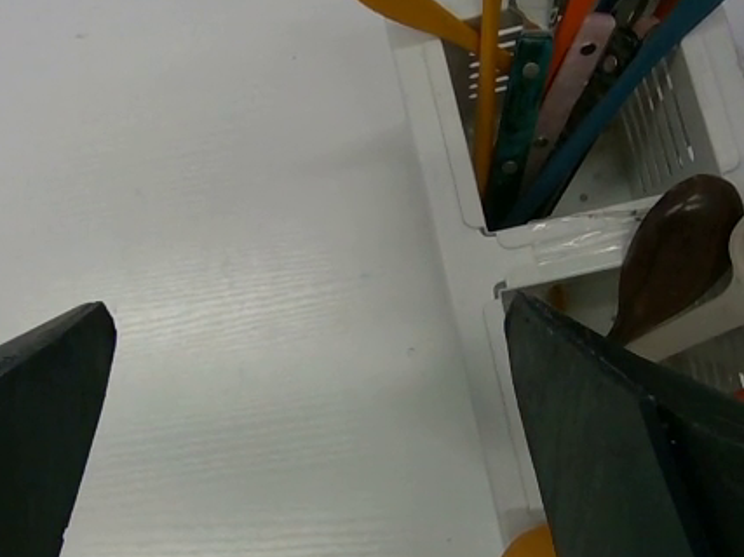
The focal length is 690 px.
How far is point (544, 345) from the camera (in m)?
0.123
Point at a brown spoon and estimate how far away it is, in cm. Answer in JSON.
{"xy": [675, 260], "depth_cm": 20.3}
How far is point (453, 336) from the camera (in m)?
0.344
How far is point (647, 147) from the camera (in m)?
0.277
